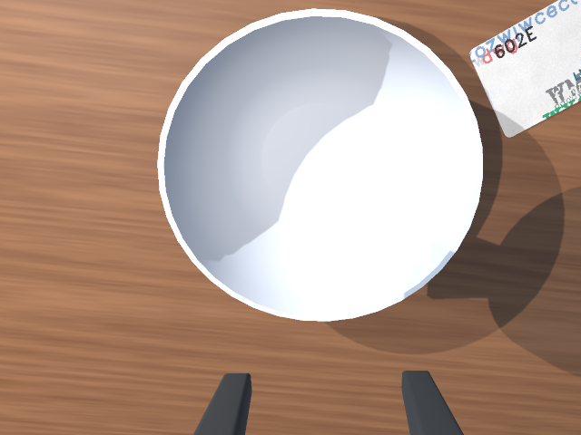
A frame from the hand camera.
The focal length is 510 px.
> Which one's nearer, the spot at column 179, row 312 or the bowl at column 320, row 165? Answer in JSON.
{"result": "bowl at column 320, row 165"}
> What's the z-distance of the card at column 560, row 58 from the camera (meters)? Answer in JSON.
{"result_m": 0.261}
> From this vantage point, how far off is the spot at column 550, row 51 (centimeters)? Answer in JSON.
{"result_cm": 26.0}
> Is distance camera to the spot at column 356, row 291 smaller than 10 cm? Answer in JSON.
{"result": false}
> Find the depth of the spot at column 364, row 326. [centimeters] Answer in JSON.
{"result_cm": 32.8}
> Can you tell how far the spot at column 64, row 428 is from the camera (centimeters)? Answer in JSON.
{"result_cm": 36.9}
